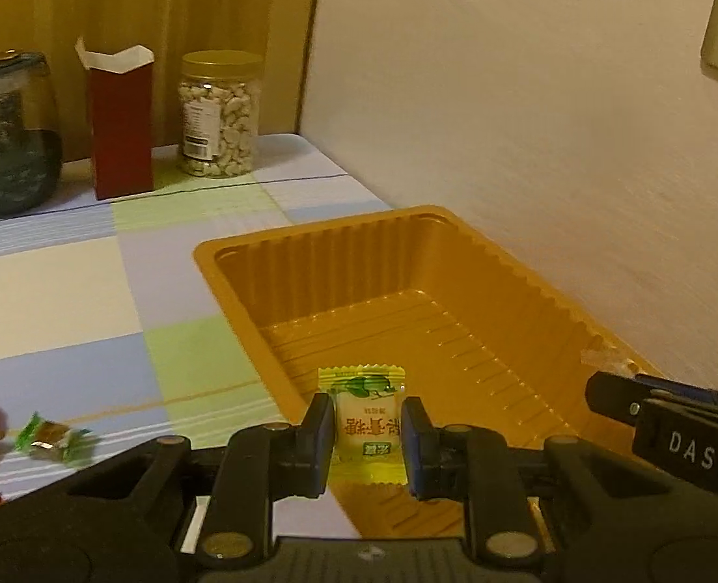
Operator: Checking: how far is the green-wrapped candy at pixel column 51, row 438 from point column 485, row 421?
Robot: 0.267 m.
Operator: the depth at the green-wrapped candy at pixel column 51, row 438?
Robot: 0.224 m.
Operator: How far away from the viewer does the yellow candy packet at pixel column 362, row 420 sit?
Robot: 0.141 m.
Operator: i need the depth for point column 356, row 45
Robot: 0.538 m.
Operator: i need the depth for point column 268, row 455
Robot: 0.091 m.
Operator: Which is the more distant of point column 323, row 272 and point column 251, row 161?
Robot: Point column 251, row 161.
